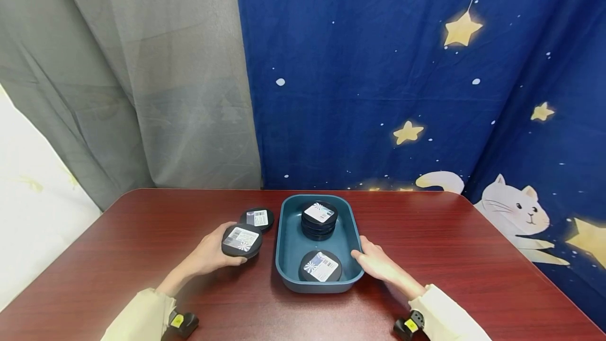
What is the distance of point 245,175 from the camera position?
0.617 meters

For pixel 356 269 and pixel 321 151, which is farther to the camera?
pixel 321 151

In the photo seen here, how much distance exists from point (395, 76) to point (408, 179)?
1.087 ft

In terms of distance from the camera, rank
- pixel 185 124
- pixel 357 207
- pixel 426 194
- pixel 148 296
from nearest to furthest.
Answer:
1. pixel 148 296
2. pixel 185 124
3. pixel 357 207
4. pixel 426 194

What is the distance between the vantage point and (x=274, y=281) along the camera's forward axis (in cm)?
42.6

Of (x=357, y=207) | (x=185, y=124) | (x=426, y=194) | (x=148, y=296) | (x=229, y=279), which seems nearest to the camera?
(x=148, y=296)

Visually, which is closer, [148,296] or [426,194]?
[148,296]

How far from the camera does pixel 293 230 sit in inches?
20.85

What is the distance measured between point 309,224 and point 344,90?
33.8 cm

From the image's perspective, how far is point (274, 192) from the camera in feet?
2.130

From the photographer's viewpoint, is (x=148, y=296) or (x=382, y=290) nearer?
(x=148, y=296)

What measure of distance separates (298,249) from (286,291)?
0.336 ft

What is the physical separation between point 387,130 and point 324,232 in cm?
31.8

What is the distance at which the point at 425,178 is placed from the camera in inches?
26.19

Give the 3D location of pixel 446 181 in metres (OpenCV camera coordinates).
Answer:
(0.412, 0.039, 0.670)

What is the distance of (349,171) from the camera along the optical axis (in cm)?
63.4

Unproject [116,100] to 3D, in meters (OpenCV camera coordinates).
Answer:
(-0.495, -0.198, 0.575)

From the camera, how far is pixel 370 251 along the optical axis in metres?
0.403

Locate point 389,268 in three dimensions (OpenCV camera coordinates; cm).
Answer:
(13.2, 17.8, 36.6)

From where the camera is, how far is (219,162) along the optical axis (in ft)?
1.943

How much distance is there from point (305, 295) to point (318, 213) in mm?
174

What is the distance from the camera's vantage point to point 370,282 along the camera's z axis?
1.422 ft

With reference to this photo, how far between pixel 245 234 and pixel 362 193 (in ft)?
1.263
